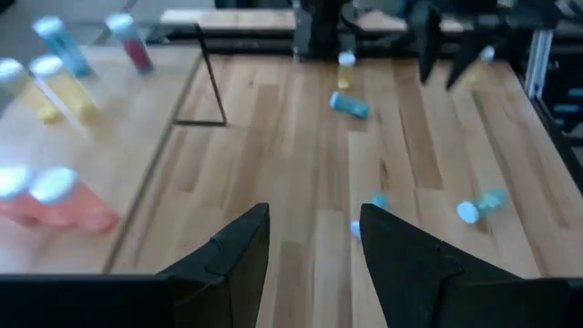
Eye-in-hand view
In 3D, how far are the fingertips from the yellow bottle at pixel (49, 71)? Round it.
Something like 30 cm.
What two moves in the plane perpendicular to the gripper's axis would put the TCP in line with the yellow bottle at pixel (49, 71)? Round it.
It's 24 cm to the left and 5 cm up.
